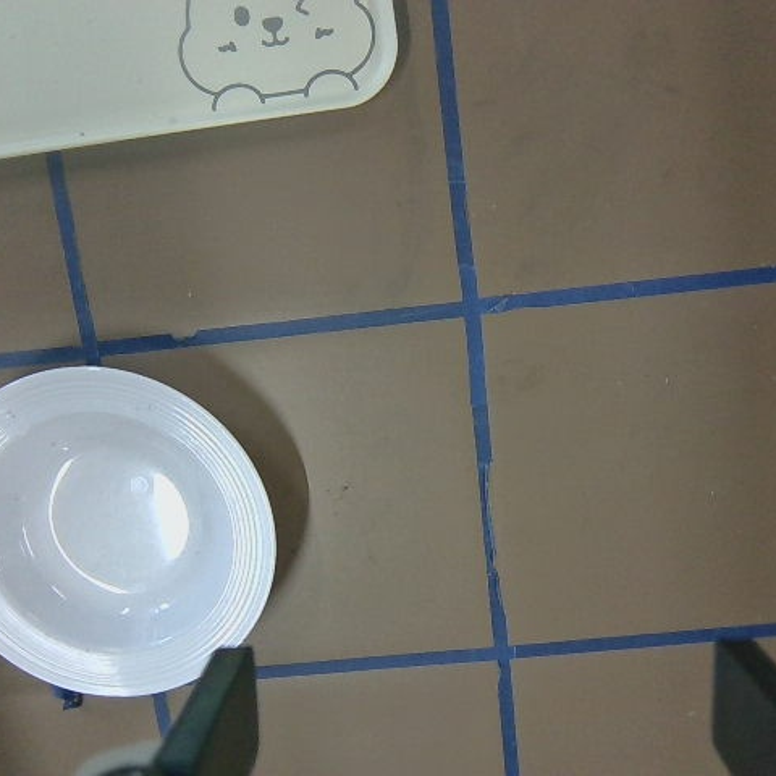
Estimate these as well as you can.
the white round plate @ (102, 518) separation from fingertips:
41.1 centimeters
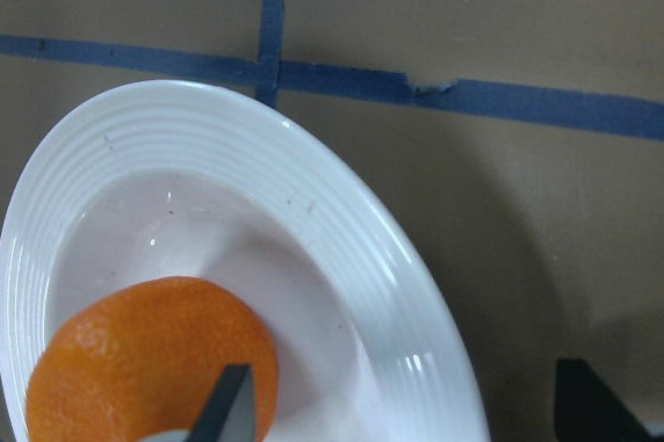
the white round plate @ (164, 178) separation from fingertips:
10.3 centimeters
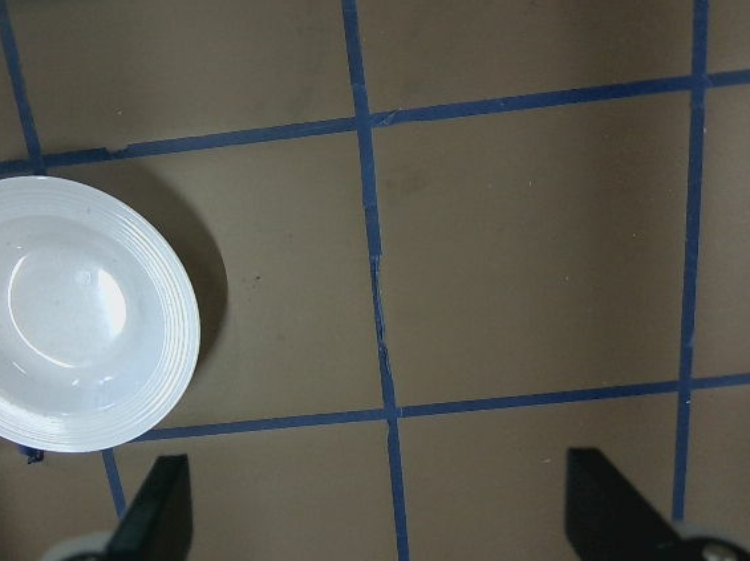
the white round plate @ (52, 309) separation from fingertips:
40.2 centimeters
